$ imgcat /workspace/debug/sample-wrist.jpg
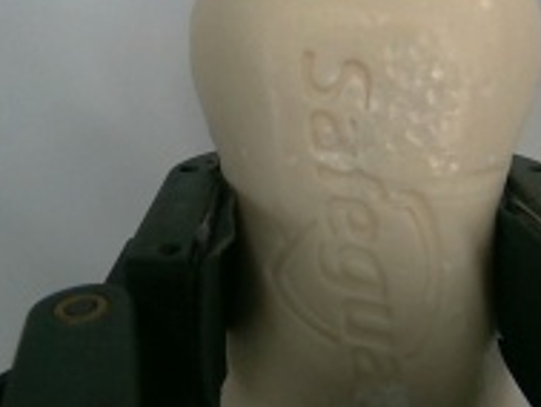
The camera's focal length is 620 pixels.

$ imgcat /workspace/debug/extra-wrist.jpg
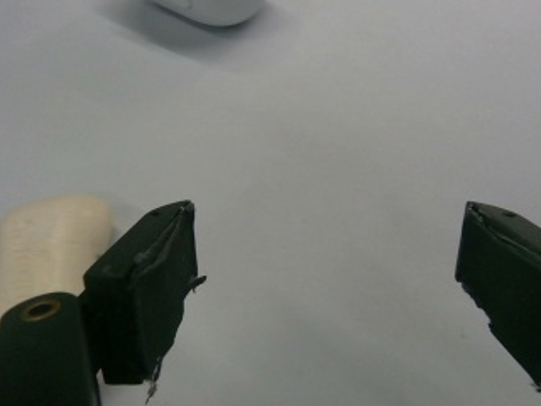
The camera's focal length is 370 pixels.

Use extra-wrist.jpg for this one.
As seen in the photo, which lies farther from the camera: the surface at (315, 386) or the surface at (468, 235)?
The surface at (315, 386)
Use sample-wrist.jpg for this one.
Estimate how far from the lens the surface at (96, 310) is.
Approx. 6.8 centimeters
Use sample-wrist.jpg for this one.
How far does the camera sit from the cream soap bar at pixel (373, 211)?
Approx. 7.1 centimeters
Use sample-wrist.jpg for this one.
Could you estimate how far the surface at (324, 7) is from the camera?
Approx. 6.7 centimeters
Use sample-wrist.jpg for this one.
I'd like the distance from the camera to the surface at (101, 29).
Approx. 14.5 centimeters
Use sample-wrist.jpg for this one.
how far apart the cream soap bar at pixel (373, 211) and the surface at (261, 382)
Approx. 3.0 centimeters
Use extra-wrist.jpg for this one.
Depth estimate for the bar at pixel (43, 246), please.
Approx. 15.8 centimeters
